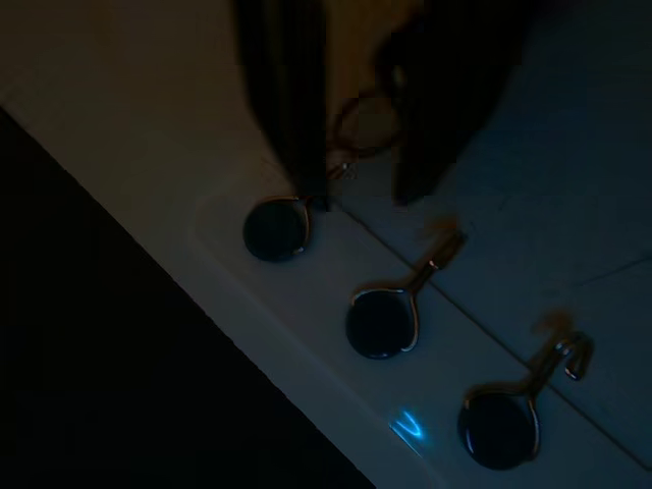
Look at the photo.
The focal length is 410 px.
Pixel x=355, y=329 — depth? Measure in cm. Approximately 13.2 cm
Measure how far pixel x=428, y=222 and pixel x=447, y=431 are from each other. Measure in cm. Approximately 6.5 cm
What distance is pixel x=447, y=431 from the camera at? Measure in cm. Approximately 12.4 cm
